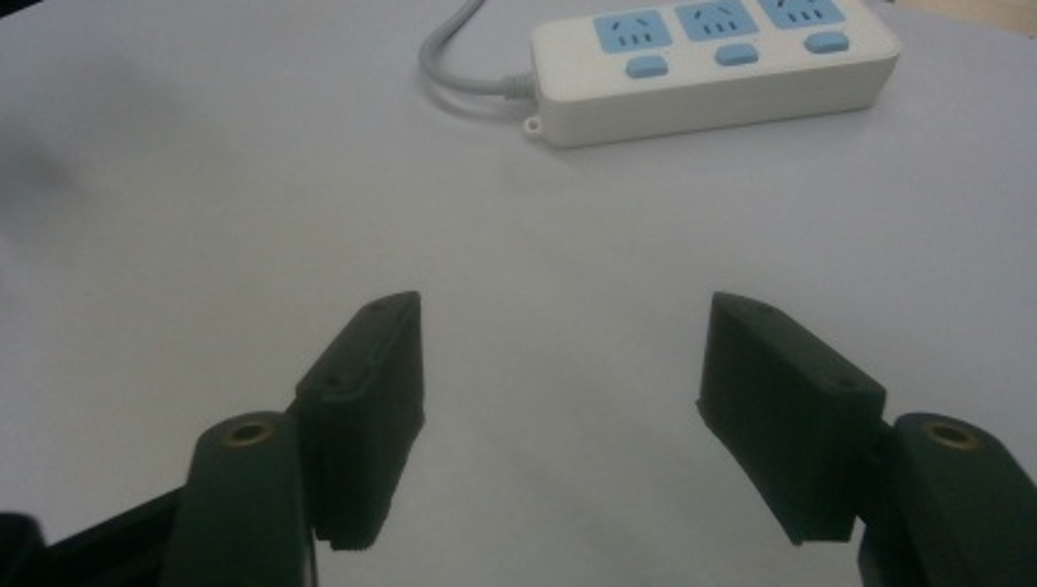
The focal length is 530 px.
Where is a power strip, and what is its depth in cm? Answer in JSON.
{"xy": [693, 67], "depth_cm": 24.4}
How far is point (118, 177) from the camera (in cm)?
28.8
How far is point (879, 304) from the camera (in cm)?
19.9
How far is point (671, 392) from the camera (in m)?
0.188
